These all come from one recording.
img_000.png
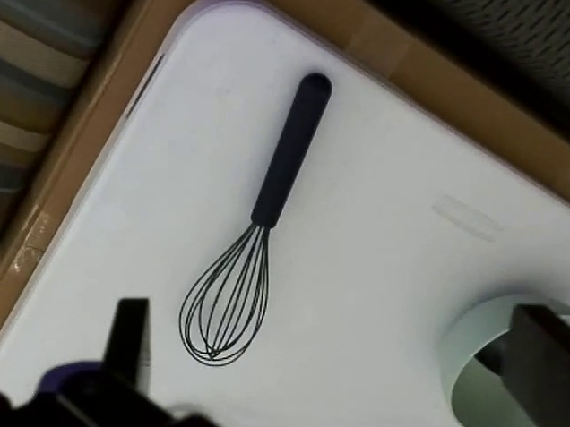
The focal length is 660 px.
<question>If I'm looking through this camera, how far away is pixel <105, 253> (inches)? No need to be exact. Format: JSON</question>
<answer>{"answer_in": 21}</answer>
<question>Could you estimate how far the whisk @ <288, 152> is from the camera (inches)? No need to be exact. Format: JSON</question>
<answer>{"answer_in": 20}</answer>
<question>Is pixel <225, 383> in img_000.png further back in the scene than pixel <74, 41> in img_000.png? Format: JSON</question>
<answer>{"answer": true}</answer>
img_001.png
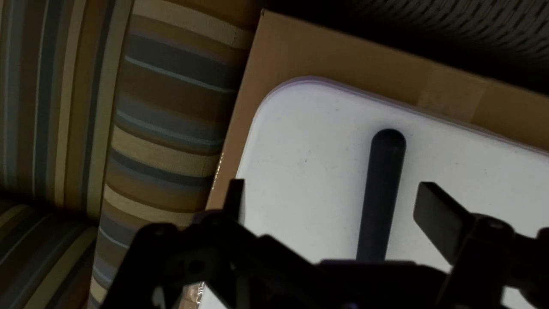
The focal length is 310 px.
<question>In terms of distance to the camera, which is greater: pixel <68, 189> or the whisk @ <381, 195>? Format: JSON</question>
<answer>{"answer": "pixel <68, 189>"}</answer>
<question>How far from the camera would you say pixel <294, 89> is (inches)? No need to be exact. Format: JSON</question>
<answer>{"answer_in": 10}</answer>
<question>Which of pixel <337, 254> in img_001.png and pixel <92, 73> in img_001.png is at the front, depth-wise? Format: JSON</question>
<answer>{"answer": "pixel <337, 254> in img_001.png"}</answer>
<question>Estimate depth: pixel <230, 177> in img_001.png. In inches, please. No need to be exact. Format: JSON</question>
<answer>{"answer_in": 12}</answer>
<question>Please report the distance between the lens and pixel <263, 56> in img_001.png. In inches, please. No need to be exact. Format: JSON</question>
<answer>{"answer_in": 11}</answer>
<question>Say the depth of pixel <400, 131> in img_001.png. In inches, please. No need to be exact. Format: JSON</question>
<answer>{"answer_in": 9}</answer>
